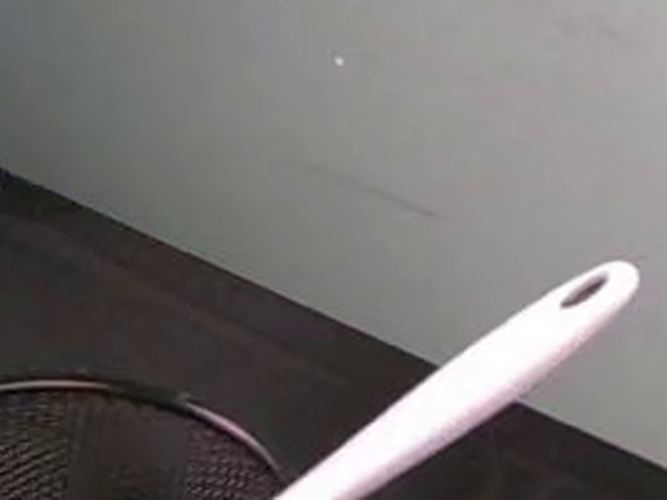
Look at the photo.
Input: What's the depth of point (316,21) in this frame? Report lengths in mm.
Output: Approximately 791 mm
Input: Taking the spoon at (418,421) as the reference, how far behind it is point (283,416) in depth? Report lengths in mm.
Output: Approximately 220 mm
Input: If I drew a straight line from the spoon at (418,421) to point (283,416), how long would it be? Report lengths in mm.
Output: Approximately 225 mm
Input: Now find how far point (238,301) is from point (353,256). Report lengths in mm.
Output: Approximately 370 mm
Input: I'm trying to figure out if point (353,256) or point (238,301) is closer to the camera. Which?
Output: Point (238,301)
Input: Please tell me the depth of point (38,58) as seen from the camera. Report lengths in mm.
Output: Approximately 919 mm
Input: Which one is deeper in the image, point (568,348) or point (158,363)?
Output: Point (158,363)
